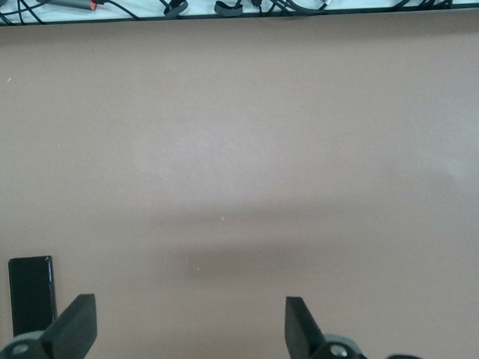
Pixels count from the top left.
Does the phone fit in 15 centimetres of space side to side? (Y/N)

Y

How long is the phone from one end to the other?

~12.8 centimetres

